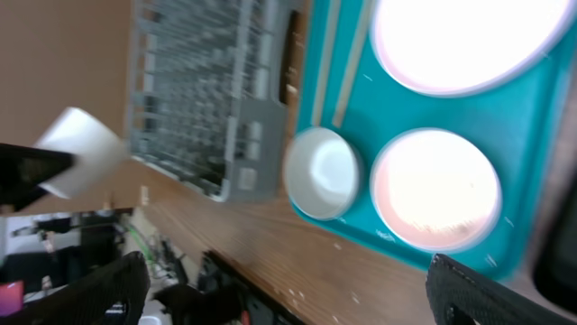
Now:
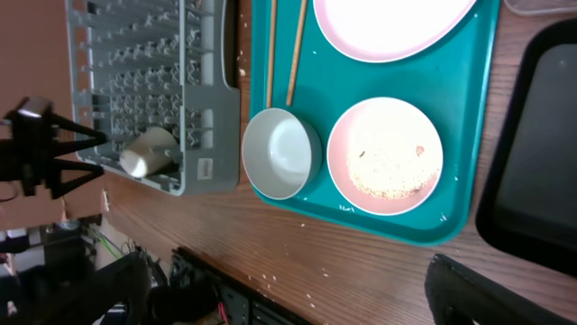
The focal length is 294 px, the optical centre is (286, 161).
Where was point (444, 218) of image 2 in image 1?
[492, 261]
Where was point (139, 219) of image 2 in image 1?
[174, 218]
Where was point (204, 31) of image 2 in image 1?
[260, 47]
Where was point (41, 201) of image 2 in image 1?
[90, 189]
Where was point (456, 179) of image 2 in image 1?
[509, 222]
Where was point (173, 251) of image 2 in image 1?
[204, 253]
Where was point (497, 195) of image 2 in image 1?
[556, 246]
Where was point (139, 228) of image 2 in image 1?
[173, 226]
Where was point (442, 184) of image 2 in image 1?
[492, 226]
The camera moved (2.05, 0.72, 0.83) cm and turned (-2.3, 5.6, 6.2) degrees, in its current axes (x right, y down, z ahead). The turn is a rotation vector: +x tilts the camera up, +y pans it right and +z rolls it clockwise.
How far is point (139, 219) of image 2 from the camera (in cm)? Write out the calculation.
In image 1: (174, 218)
Lens distortion: small
Corrected for the turn = (174, 218) rotated by (2.3, -5.6, -6.2) degrees = (147, 222)
Parallax in x = 147 - 139 = 8 px, too small to triangulate
Depth: about 76.4 cm
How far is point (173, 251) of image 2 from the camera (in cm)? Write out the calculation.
In image 1: (204, 253)
Lens distortion: small
Corrected for the turn = (204, 253) rotated by (2.3, -5.6, -6.2) degrees = (184, 253)
Parallax in x = 184 - 173 = 11 px
Pixels from centre = 184 - 286 = -102 px
Depth = (focal length * move right - pixels from centre * move ahead) / parallax = (294 * 2.05 - (-102) * 0.83) / 11 = (602.7 - (-84.66)) / 11 = 687.36 / 11 = 62.5 cm
